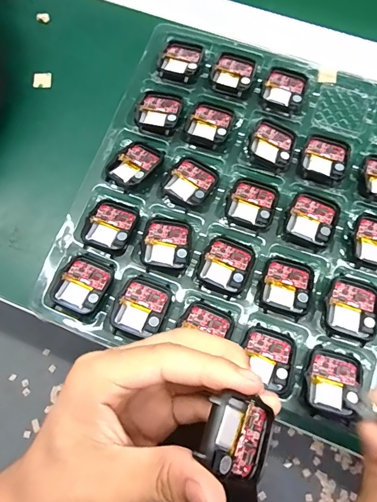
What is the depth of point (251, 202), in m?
0.30
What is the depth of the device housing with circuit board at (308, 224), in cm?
29.4
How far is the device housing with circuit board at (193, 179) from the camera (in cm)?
30.6
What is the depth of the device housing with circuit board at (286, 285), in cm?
28.1
